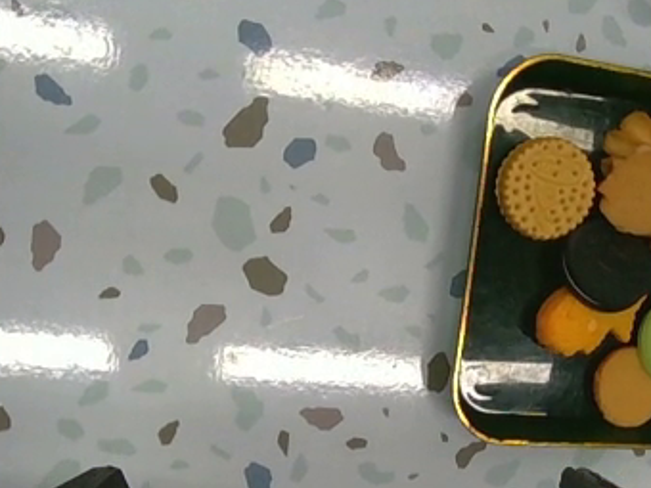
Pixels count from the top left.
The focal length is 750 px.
<question>Rotating the picture 90 degrees counterclockwise, which would sit farther left, the orange cookie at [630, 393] or the dark round? Answer in JSON.</question>
<answer>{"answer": "the dark round"}</answer>
<question>To close the horizontal gap between the dark round and the gripper by moving only the dark round, should it be shifted left or right? Answer in JSON.</question>
<answer>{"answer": "left"}</answer>
<question>If the orange cookie were removed, would the number of items to the right of the gripper, from the camera's view, go down? Answer in JSON.</question>
<answer>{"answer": "yes"}</answer>
